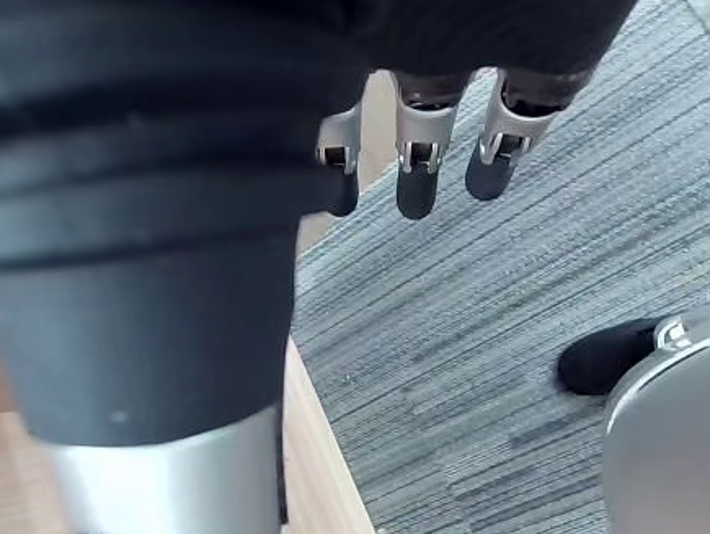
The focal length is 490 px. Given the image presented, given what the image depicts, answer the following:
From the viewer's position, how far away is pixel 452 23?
73 mm

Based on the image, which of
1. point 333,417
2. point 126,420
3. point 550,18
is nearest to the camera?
point 126,420

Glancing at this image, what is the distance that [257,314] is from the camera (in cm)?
6.2

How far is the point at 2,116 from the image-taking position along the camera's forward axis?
0.05m

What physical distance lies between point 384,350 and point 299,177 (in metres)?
0.62

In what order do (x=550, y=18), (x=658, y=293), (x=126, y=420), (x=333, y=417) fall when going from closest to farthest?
1. (x=126, y=420)
2. (x=550, y=18)
3. (x=658, y=293)
4. (x=333, y=417)

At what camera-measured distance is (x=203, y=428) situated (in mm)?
58

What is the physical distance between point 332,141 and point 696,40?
624 mm

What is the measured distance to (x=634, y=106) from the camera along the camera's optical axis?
23.70 inches

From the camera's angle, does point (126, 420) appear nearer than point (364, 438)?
Yes

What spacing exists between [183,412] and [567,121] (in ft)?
2.17

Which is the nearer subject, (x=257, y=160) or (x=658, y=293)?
(x=257, y=160)

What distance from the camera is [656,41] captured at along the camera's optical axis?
607 millimetres

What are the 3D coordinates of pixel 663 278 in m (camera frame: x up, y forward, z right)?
(-0.014, 0.554, 0.338)

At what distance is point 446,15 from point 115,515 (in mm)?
78

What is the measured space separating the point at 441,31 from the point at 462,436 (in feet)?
1.96

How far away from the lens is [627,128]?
23.60 inches

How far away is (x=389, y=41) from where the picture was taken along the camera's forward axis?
7.3 cm

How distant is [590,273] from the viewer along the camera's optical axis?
1.918 feet

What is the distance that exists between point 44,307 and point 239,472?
0.03m

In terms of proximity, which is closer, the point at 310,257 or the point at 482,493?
the point at 482,493

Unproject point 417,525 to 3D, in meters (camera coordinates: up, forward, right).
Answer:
(-0.332, 0.603, 0.080)

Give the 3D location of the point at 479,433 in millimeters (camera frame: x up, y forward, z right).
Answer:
(-207, 597, 154)
